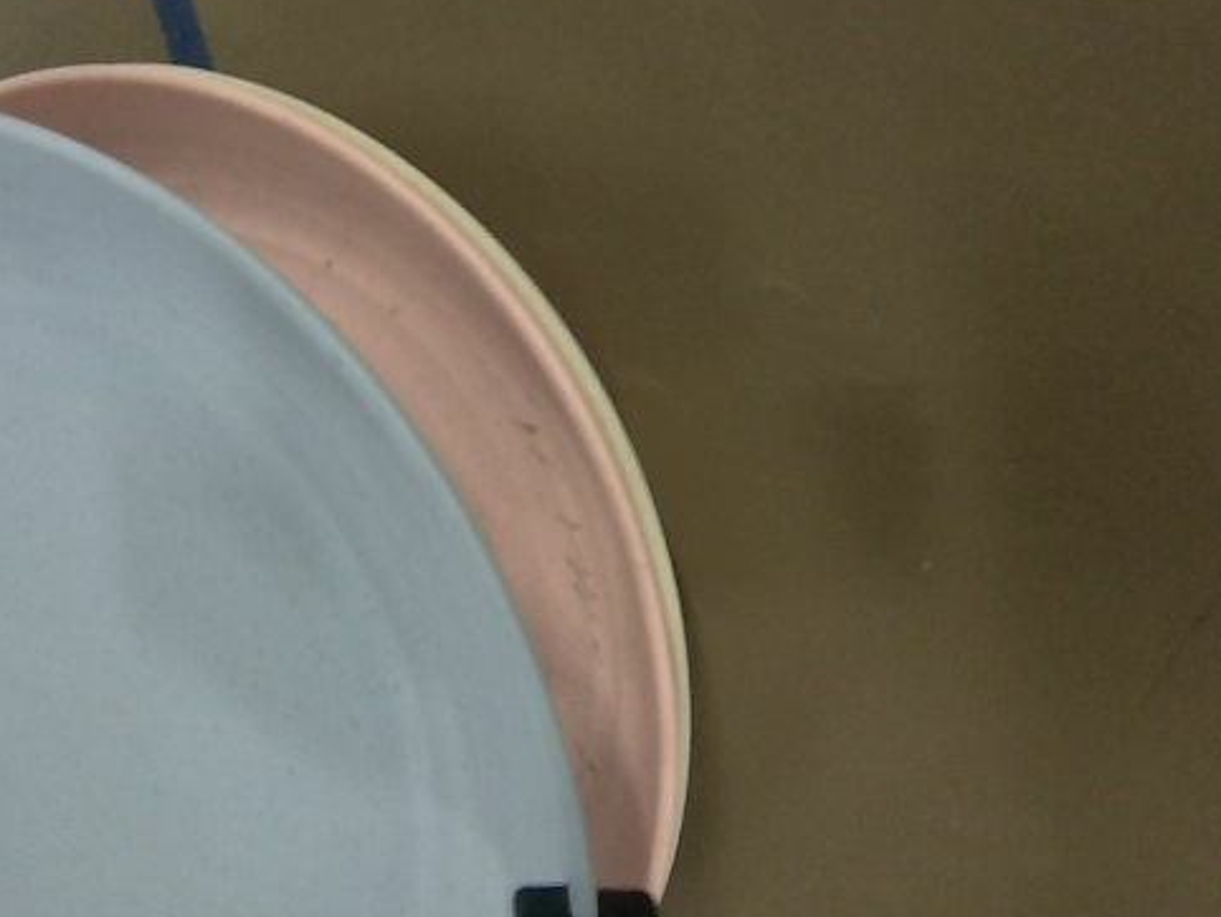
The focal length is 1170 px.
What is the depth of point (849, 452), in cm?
20.4
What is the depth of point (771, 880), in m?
0.222
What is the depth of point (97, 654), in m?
0.198
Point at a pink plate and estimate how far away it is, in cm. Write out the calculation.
Pixel: (431, 333)
Edge pixels: (148, 66), (688, 733)
Apparent size = √((688 − 148)² + (733 − 66)²) = 858 px
Real size ≈ 14.9 cm
Depth = focal length × real size / apparent size = 1170 × 14.9 / 858 = 20.3 cm
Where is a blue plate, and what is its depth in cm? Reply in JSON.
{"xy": [51, 561], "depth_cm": 19.8}
